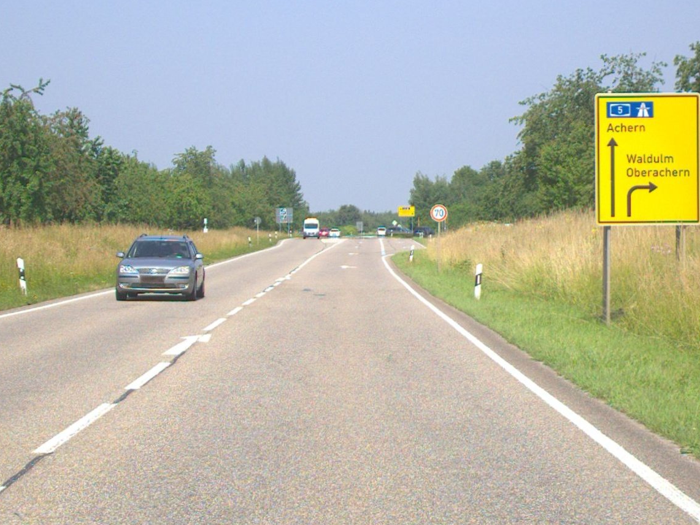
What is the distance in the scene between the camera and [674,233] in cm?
3724

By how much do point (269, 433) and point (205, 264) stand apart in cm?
3090

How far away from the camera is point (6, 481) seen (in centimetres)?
1270

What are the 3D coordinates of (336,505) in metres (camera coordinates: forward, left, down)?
(11.78, 0.08, 1.35)

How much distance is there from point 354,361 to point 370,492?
12.7m

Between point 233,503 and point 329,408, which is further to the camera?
point 329,408

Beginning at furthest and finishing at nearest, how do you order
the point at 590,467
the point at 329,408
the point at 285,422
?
the point at 329,408 → the point at 285,422 → the point at 590,467

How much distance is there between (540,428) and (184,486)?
187 inches

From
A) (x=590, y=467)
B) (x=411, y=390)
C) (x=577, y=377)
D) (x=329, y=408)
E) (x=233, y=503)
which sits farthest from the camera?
(x=577, y=377)

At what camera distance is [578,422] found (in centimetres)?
1704

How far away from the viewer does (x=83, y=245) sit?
217 feet

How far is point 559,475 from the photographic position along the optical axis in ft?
44.0

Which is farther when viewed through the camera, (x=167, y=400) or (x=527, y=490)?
(x=167, y=400)

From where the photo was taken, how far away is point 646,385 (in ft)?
63.6

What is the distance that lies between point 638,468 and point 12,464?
13.3ft

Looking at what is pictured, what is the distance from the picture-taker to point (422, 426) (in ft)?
54.6

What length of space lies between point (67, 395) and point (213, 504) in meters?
7.72

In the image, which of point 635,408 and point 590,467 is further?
point 635,408

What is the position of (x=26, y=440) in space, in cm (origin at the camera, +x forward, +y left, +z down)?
(1513, 232, 127)

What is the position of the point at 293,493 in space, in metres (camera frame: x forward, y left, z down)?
(12.28, 0.33, 1.34)

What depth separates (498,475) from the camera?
13421mm

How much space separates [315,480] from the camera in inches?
510

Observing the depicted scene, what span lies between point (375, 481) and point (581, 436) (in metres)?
3.48
